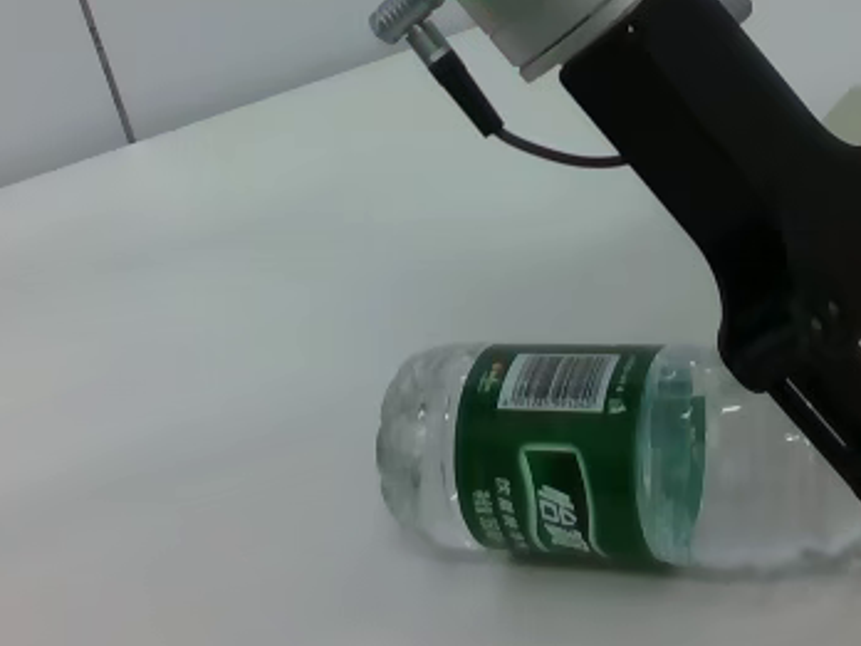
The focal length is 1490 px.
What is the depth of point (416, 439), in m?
0.43
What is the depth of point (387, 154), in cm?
78.7
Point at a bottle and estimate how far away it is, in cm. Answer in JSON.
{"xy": [622, 456], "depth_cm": 40.1}
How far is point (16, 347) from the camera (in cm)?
66.7
